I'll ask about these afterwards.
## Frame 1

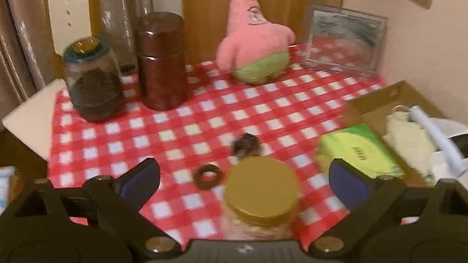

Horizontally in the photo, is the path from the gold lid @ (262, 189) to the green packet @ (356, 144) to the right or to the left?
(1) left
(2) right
(2) right
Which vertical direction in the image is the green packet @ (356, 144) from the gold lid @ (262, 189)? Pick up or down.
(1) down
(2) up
(2) up
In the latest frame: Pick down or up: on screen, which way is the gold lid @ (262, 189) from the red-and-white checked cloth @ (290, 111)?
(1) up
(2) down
(2) down
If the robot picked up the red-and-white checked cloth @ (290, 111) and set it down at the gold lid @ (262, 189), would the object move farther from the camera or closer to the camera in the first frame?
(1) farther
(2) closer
(2) closer
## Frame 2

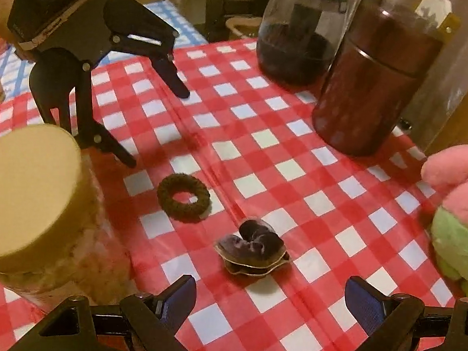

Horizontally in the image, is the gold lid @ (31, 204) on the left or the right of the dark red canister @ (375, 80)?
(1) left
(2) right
(1) left
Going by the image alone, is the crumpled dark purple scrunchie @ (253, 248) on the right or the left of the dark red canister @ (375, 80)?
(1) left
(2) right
(1) left
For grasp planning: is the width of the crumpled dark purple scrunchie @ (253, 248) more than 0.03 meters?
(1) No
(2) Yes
(2) Yes
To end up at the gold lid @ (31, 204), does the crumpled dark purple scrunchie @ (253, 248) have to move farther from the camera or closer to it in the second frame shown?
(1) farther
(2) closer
(2) closer
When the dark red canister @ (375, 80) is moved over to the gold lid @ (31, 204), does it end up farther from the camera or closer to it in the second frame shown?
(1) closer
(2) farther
(1) closer
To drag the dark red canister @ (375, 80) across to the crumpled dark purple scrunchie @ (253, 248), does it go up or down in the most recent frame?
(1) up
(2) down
(2) down
